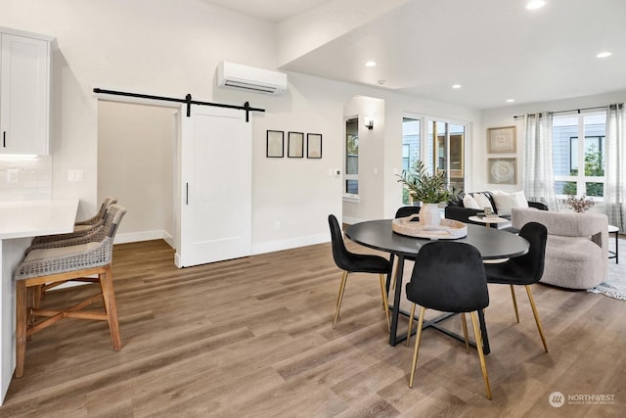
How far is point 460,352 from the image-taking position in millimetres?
2305

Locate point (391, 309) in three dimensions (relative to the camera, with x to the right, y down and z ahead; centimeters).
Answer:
(66, 85, 295)

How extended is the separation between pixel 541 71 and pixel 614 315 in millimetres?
3747

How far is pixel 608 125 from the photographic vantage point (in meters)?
6.57

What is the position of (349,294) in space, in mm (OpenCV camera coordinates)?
(352, 817, 3359)

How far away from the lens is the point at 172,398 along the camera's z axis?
72.5 inches

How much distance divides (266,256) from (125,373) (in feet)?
9.11

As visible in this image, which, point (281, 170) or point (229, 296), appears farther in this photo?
point (281, 170)

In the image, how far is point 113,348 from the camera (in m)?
2.33

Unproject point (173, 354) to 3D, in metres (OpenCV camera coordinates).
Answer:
(-0.91, 0.95, 2.28)

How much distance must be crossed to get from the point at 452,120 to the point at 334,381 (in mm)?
7328

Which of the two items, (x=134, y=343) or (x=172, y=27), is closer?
(x=134, y=343)

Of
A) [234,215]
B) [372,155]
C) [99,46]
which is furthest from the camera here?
[372,155]

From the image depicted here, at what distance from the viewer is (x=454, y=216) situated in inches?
217

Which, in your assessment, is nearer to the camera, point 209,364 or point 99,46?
point 209,364

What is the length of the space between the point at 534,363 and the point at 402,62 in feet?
12.2

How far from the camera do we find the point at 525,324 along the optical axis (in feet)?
8.93

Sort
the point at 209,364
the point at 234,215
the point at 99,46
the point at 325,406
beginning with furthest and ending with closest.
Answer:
1. the point at 234,215
2. the point at 99,46
3. the point at 209,364
4. the point at 325,406

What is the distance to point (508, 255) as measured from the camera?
1.94m

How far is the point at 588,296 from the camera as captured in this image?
3.35 metres

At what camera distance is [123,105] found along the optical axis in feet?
18.1

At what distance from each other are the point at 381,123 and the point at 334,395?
5540 millimetres

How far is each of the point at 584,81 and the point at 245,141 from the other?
562 centimetres
